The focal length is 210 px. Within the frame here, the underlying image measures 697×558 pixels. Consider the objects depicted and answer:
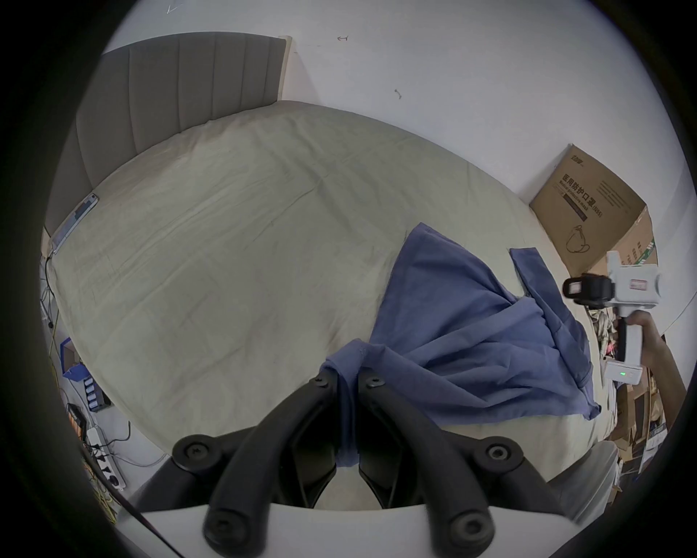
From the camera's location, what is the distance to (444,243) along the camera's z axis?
271 millimetres

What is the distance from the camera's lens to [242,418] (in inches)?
4.58

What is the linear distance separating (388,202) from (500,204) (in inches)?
20.44

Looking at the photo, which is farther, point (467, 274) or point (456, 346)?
point (467, 274)

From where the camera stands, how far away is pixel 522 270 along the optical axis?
32.8cm

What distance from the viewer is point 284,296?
183mm

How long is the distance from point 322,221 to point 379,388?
8.59 inches

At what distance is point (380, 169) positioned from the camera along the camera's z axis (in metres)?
0.397

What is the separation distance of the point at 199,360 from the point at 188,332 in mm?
28

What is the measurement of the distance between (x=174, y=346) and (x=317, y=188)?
27.8cm

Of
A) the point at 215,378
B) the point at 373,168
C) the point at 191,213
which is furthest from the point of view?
the point at 373,168

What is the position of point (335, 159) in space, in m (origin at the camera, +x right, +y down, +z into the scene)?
(-0.027, -0.245, 0.375)

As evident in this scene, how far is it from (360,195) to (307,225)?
118mm

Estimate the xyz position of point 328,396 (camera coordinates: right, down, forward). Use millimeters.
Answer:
(-9, 50, 78)

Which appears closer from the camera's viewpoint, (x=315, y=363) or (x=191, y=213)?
(x=315, y=363)

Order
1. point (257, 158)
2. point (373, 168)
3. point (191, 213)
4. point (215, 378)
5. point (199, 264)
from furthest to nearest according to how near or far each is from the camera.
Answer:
point (373, 168), point (257, 158), point (191, 213), point (199, 264), point (215, 378)

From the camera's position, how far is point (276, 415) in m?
0.062

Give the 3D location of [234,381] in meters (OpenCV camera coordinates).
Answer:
(-0.088, 0.079, 0.130)

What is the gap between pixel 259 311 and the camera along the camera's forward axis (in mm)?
169

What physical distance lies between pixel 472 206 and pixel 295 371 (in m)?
0.518

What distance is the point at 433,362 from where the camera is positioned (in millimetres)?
175

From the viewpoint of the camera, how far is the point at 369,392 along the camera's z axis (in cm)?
7.9

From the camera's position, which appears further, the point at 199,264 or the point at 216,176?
the point at 216,176
